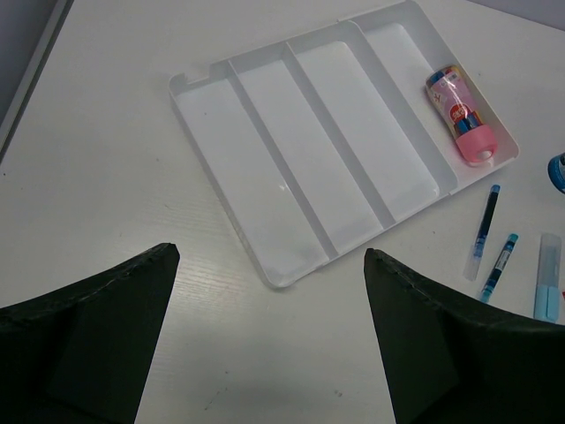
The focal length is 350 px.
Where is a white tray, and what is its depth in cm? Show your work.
Position in the image: (322, 143)
Opposite edges: (293, 38), (396, 224)
Span in pixels = sqrt((396 - 293)^2 + (224 - 38)^2) = 213 px
Physical span ≈ 27.1 cm
Distance = focal length * physical span / span in pixels = 350 * 27.1 / 213 = 44.5 cm
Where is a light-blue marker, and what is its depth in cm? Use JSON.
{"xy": [505, 255], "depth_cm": 43.8}
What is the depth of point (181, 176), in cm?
39.0
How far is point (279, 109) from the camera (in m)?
0.436
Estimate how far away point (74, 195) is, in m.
0.363
